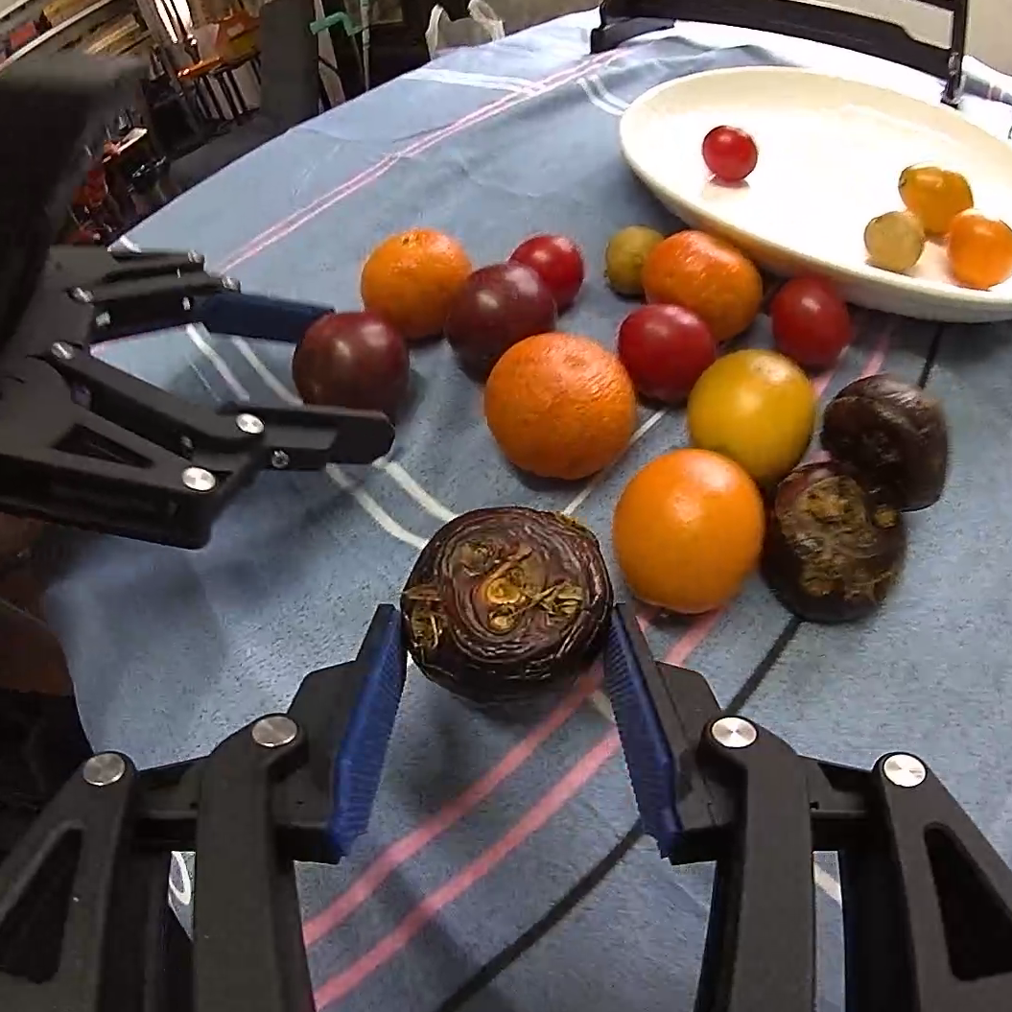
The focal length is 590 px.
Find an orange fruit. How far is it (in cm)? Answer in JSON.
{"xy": [558, 395], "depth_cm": 15.8}
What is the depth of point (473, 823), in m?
0.12
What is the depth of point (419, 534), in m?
0.17
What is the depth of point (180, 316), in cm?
18.8
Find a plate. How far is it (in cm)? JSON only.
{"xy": [835, 140], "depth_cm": 28.0}
